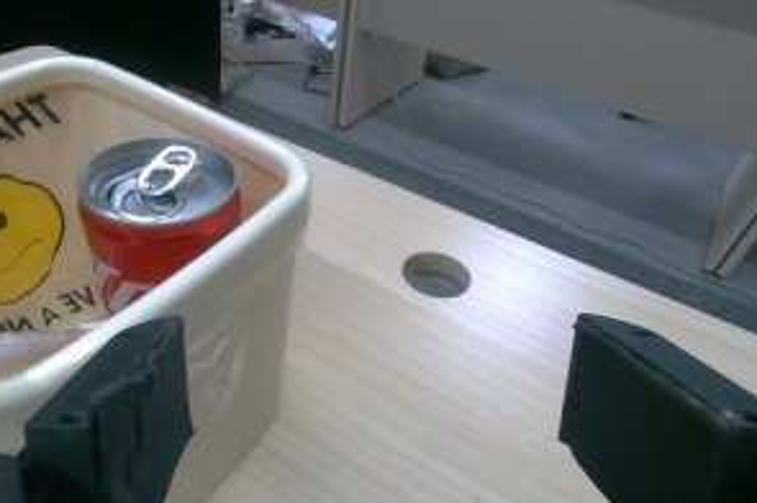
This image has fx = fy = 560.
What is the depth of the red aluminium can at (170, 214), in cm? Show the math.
True span ≈ 5.4 cm
Edges: (85, 236), (240, 197)
Apparent span = √((240 - 85)² + (236 - 197)²) = 160 px
Depth = focal length · true span / apparent span = 560 · 5.4 / 160 = 18.9 cm
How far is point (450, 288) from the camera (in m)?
0.41
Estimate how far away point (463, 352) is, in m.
0.35
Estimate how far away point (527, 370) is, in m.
0.34
